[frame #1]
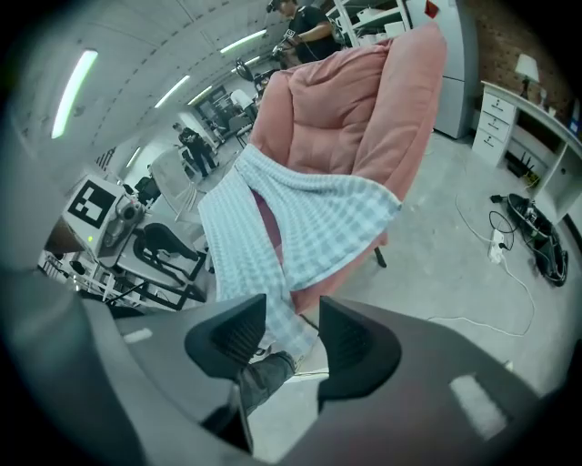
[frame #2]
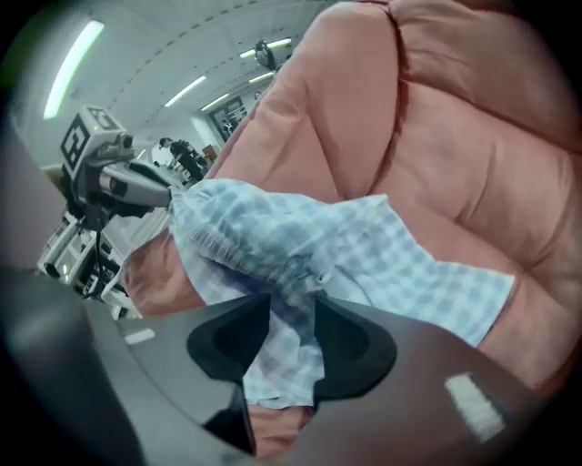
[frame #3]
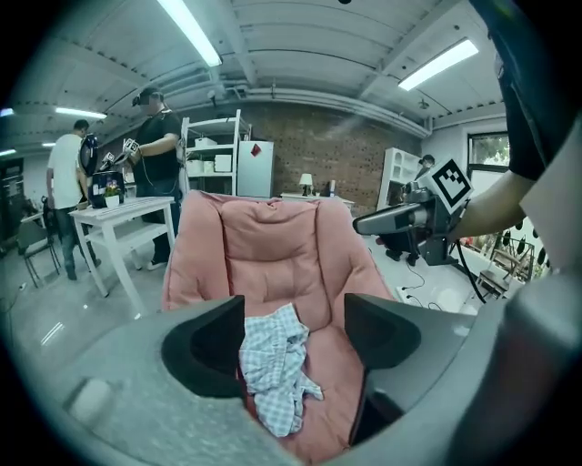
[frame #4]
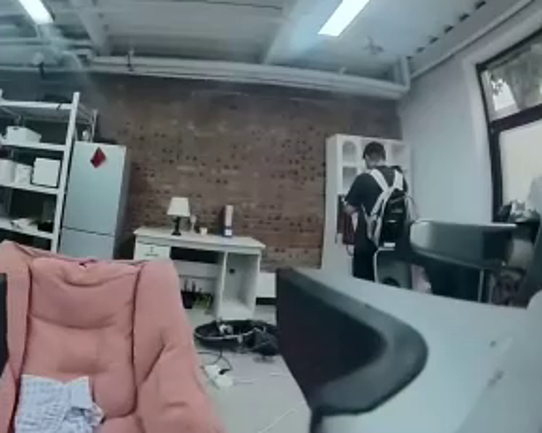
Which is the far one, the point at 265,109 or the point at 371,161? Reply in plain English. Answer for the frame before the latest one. Farther: the point at 371,161
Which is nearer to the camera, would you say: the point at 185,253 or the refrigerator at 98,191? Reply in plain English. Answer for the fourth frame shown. Going with the refrigerator at 98,191.
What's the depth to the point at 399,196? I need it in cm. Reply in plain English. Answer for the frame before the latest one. It's about 247.7 cm away.
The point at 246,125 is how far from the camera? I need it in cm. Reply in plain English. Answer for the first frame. It's roughly 256.3 cm from the lens.
